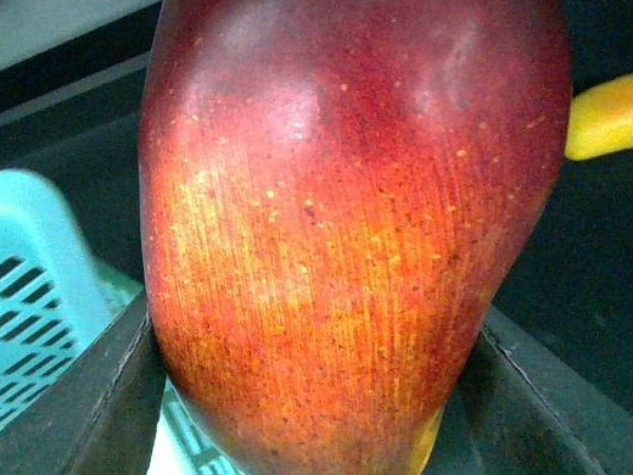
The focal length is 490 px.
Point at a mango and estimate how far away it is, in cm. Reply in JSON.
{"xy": [353, 158], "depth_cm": 6.2}
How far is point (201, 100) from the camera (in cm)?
6.6
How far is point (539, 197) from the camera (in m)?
0.068
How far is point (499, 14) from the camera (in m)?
0.061
